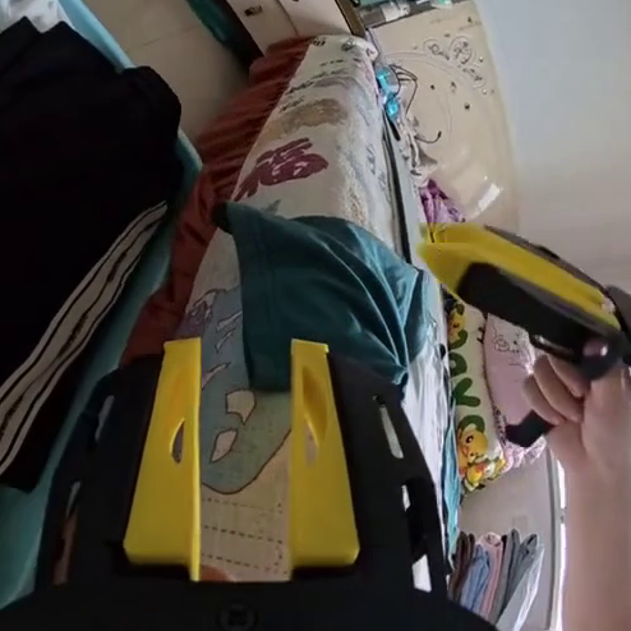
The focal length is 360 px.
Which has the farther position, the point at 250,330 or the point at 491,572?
the point at 491,572

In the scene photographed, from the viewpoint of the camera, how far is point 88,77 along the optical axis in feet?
0.85

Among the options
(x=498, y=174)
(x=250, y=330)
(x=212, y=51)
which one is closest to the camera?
(x=250, y=330)

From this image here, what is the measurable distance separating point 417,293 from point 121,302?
37.8 centimetres

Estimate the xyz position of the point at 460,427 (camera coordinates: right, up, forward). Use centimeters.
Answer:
(68.6, -50.2, 157.0)

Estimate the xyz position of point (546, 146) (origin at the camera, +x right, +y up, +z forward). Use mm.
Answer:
(1477, 1045, 1898)

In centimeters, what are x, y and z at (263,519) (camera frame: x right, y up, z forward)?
(-2.4, -10.7, 16.9)

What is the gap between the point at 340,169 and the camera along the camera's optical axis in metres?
0.44

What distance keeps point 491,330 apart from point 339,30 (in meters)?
1.62

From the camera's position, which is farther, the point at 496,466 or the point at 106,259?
the point at 496,466

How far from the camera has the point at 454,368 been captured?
173.7 cm

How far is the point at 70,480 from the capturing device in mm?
62

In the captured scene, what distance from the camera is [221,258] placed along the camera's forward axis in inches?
12.58

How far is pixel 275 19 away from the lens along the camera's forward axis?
1.10 m

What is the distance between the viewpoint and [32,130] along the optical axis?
0.20m

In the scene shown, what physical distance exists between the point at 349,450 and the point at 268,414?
13.6cm

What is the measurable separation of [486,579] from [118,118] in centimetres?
111.3

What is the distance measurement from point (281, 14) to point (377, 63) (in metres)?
0.45

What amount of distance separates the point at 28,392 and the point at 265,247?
21.6 cm

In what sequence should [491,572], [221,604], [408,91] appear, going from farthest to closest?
[408,91] → [491,572] → [221,604]

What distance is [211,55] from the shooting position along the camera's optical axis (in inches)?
42.74

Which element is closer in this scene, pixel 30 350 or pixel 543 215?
pixel 30 350

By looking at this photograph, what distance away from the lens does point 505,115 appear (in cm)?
178.8
